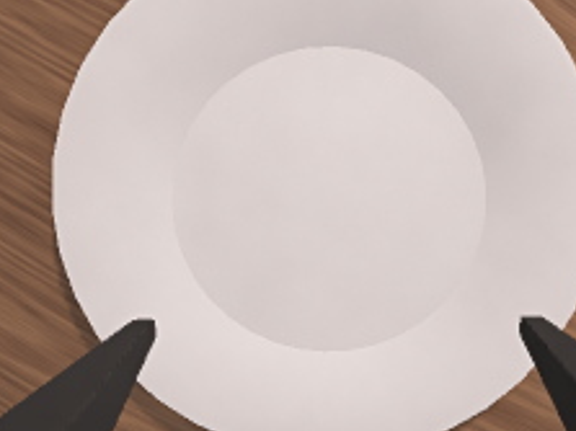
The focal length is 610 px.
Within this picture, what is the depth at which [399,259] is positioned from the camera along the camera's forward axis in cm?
23.0

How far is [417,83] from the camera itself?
0.695 ft

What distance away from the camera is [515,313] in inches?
8.84

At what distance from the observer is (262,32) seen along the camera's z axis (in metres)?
0.21
